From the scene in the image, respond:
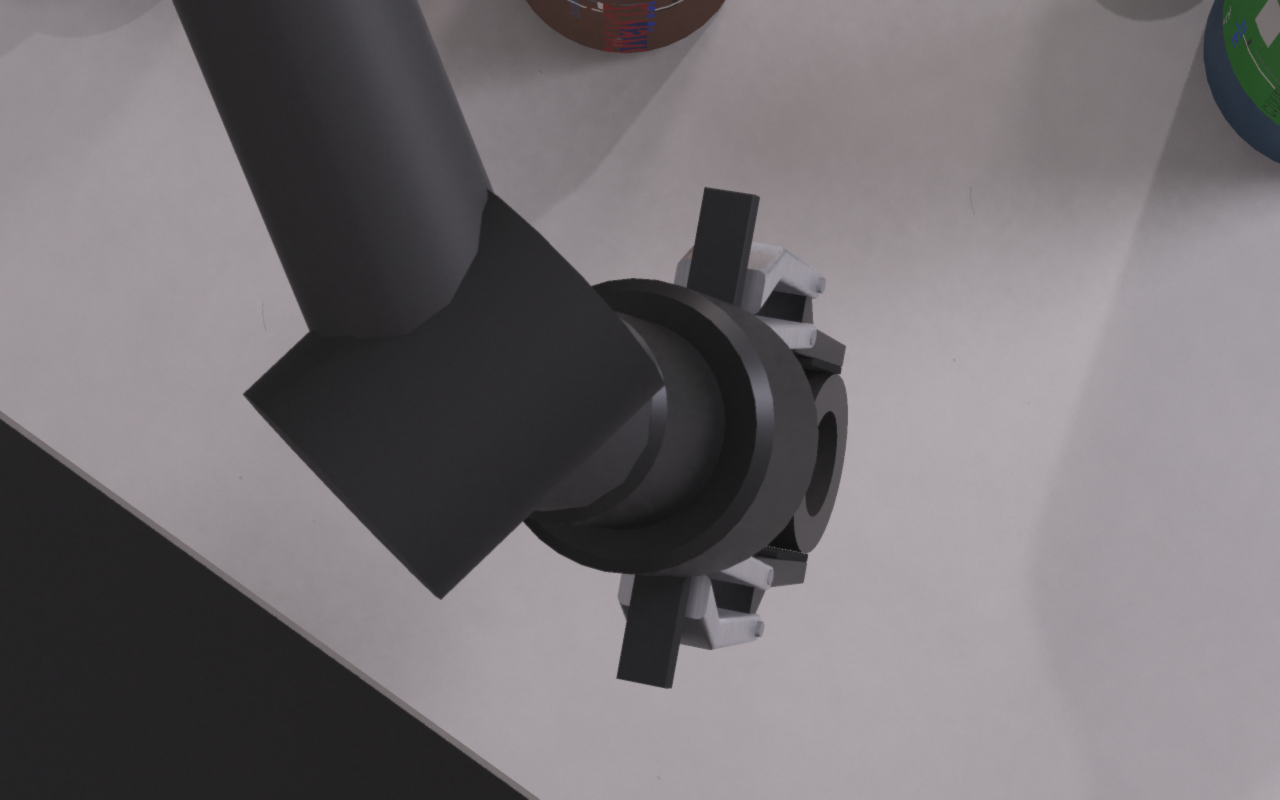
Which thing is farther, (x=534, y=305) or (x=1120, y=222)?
(x=1120, y=222)

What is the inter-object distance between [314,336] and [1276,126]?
1.742ft

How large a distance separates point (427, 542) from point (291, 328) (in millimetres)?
487

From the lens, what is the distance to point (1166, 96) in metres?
1.20

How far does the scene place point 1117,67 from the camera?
1.20 metres

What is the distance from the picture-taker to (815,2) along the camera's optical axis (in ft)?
3.95

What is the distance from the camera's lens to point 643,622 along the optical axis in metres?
0.91

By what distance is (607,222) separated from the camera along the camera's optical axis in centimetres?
119.2

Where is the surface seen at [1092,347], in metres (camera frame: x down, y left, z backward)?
(-0.018, -0.158, -1.186)

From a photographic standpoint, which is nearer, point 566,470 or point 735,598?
point 566,470

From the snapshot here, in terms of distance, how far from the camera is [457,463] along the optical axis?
0.71 m

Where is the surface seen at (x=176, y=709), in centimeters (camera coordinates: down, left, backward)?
(18.8, 28.2, -206.2)

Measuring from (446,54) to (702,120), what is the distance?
0.09m

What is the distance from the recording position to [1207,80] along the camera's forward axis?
1200mm

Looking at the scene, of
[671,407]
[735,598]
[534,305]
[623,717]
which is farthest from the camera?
[623,717]

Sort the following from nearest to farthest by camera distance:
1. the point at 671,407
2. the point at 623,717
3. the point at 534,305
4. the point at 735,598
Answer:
the point at 534,305, the point at 671,407, the point at 735,598, the point at 623,717

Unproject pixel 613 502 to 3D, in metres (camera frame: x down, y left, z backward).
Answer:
(0.024, 0.006, -0.798)

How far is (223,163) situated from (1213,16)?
1.152 feet

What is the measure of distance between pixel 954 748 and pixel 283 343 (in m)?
0.27

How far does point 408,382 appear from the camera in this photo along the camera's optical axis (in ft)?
2.31

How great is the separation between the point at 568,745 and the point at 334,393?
0.48 meters

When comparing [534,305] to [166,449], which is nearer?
[534,305]

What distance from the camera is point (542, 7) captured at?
1.18m
